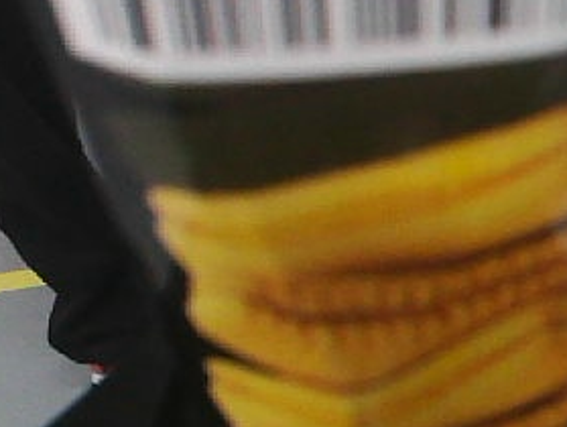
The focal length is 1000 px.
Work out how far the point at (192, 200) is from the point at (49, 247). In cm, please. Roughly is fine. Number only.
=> 142
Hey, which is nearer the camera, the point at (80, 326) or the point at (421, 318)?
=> point at (421, 318)
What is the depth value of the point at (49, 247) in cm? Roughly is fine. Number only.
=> 145
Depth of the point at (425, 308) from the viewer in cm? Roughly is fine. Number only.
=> 6
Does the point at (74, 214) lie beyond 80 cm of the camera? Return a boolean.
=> true
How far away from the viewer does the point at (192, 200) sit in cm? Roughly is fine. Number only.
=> 6
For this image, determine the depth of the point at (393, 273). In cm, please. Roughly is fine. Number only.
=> 6
